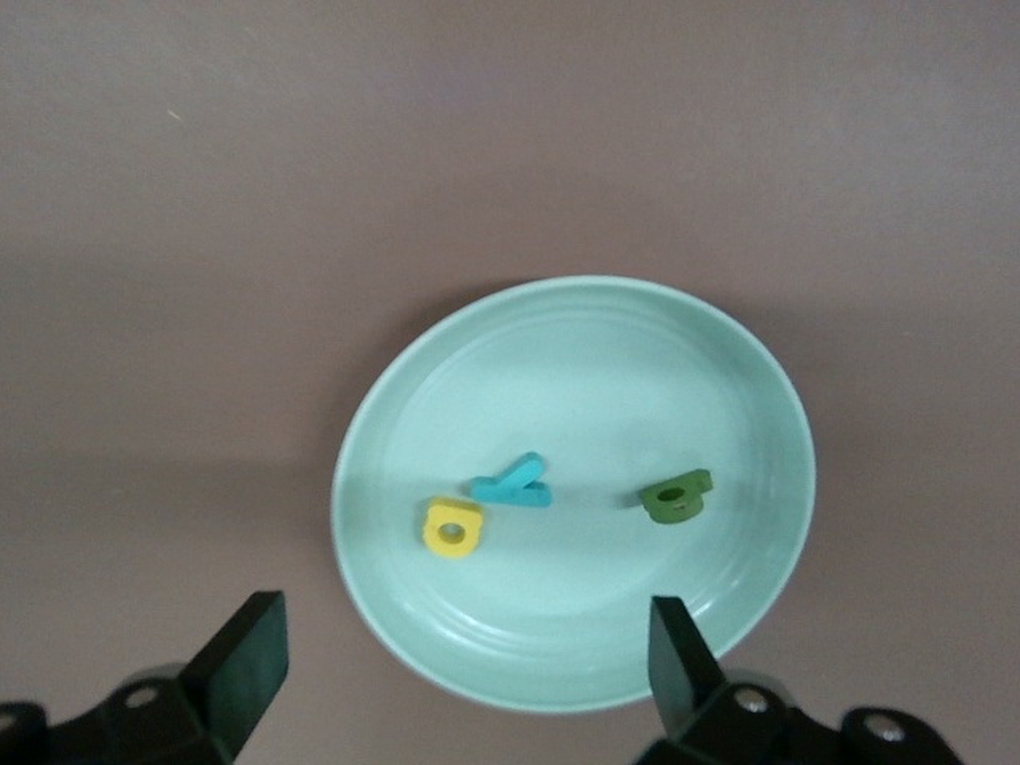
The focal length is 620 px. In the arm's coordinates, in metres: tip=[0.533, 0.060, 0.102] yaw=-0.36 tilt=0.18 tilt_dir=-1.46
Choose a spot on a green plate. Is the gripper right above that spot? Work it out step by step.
Green plate: pixel (628, 381)
Spot straight below the gripper: (466, 461)
Gap right in the picture: about 0.069 m
Gap up in the picture: about 0.033 m
Picture right, in the arm's axes = (cos(yaw), sin(yaw)) = (cos(-0.36), sin(-0.36)) = (0.936, -0.352)
Picture up, in the arm's axes = (-sin(yaw), cos(yaw)) = (0.352, 0.936)
Move = gap right * picture right + gap up * picture up = 0.069 * (0.936, -0.352) + 0.033 * (0.352, 0.936) = (0.076, 0.007) m
New position = tip + move = (0.533, 0.060) + (0.076, 0.007) = (0.609, 0.067) m
Distance to move = sqrt(0.076^2 + 0.007^2) = 0.076 m
Lined up (within 0.02 m)? 0.076 >= 0.02, so no
